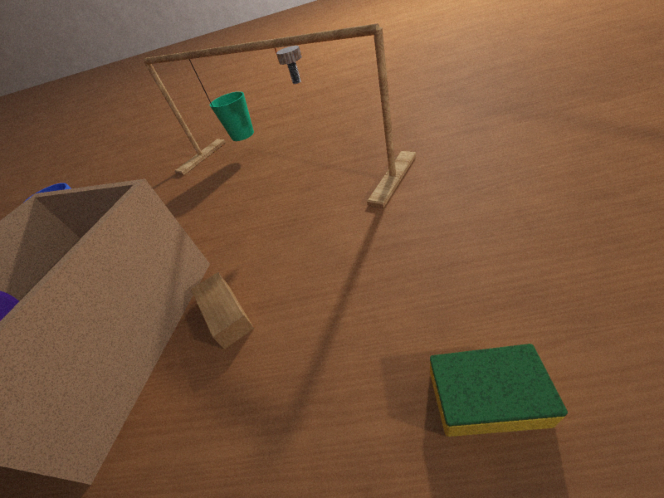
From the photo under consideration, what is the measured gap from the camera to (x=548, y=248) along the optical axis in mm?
393

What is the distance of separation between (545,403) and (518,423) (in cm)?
2.7

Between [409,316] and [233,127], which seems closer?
[409,316]

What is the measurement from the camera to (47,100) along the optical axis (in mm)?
2047

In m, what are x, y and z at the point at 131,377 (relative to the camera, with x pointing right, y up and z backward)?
(-0.239, -0.153, -0.371)

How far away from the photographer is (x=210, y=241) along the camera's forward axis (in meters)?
0.566

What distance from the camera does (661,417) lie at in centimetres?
25.6

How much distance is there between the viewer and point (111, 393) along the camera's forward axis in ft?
1.135

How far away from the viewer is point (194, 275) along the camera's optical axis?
0.484 meters

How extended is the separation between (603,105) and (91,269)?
855 millimetres

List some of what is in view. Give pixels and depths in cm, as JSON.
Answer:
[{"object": "bolt", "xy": [290, 59], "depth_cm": 49.1}, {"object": "cup", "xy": [233, 115], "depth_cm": 67.9}, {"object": "block", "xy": [221, 310], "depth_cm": 40.0}, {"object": "sponge", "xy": [495, 391], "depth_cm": 26.2}]

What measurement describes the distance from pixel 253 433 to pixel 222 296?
0.172 m

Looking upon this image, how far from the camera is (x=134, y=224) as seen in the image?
38.4cm

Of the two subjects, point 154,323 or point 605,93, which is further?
point 605,93

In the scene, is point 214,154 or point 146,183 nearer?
point 146,183

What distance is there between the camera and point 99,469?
329 mm

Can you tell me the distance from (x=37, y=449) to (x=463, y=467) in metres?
0.375

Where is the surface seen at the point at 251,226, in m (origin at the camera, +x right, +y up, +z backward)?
(-0.147, 0.042, -0.569)
